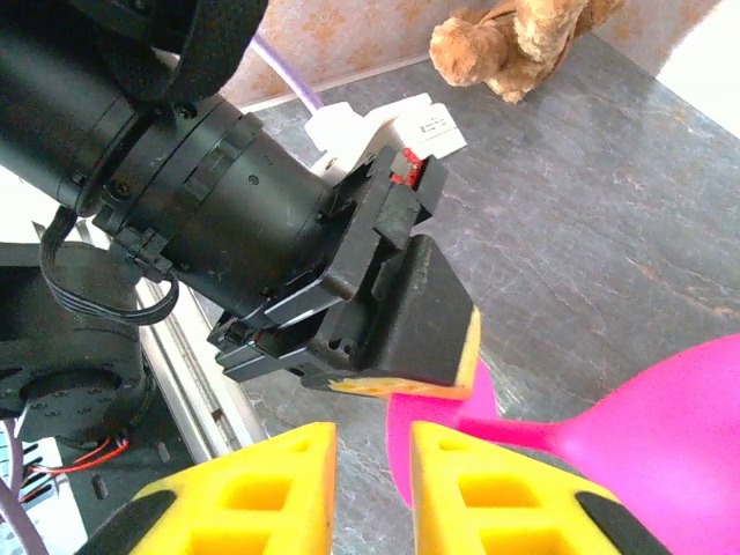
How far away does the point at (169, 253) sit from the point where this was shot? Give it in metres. 0.132 metres
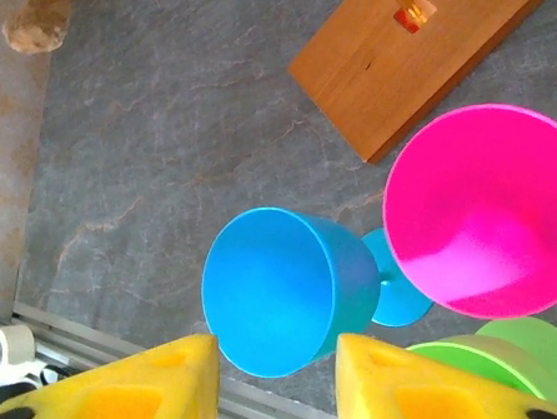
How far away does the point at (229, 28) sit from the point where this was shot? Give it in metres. 0.503 metres
